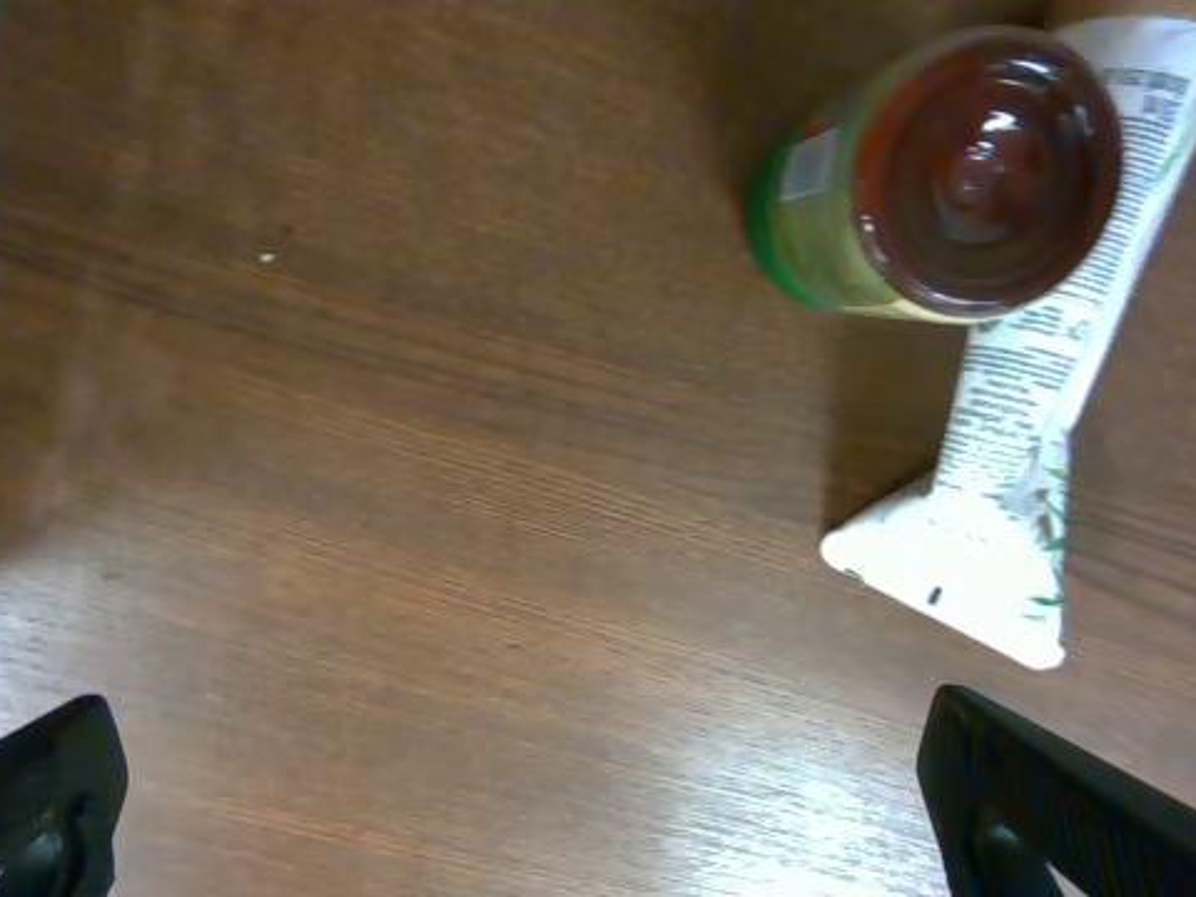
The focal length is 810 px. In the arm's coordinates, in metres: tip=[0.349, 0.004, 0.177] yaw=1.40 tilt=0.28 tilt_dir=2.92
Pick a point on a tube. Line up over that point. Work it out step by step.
Tube: pixel (955, 546)
Spot straight below the gripper: (517, 454)
Gap right in the image ≈ 0.132 m
Gap up in the image ≈ -0.020 m
Image right, in the arm's axes = (cos(yaw), sin(yaw)) = (cos(1.40), sin(1.40)) = (0.170, 0.985)
Image up, in the arm's axes = (-sin(yaw), cos(yaw)) = (-0.985, 0.170)
Move = gap right × image right + gap up × image up = 0.132 × (0.170, 0.985) + (-0.020) × (-0.985, 0.170) = (0.042, 0.127) m
Target = tip + move = (0.349, 0.004) + (0.042, 0.127) = (0.391, 0.131) m
Length of the move = √(0.042² + 0.127²) = 0.134 m
Lined up to begin with (within 0.02 m)? 0.134 ≥ 0.02, so no
